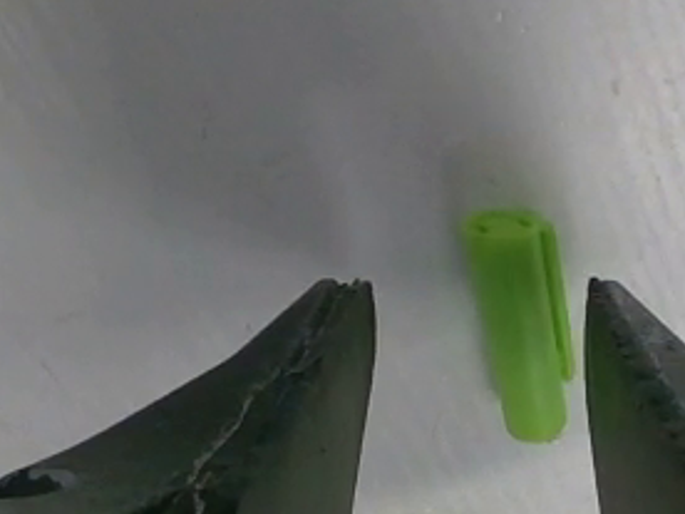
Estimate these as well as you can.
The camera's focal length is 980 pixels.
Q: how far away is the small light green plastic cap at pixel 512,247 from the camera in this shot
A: That's 152 millimetres.
